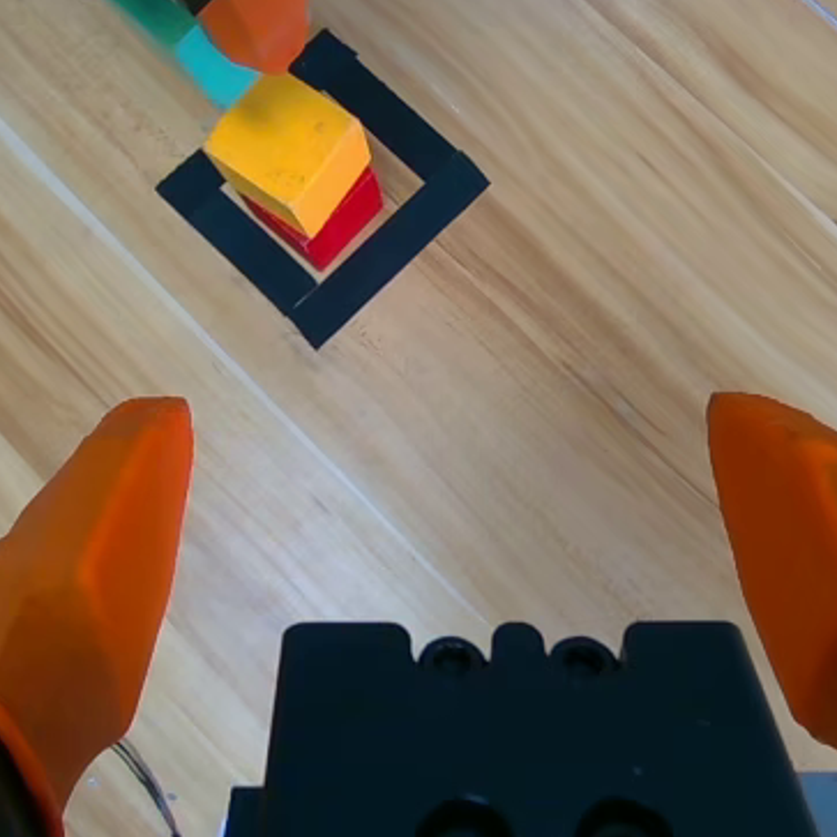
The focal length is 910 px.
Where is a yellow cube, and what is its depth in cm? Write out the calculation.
Position in the image: (289, 148)
Edge pixels: (252, 199), (328, 97)
Span in the image = sqrt((328 - 252)^2 + (199 - 97)^2) = 127 px
Actual span: about 4.3 cm
Distance from the camera = focal length * actual span / span in the image = 910 * 4.3 / 127 = 30.8 cm
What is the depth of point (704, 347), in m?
0.369
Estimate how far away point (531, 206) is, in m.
0.381
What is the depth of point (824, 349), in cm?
36.6
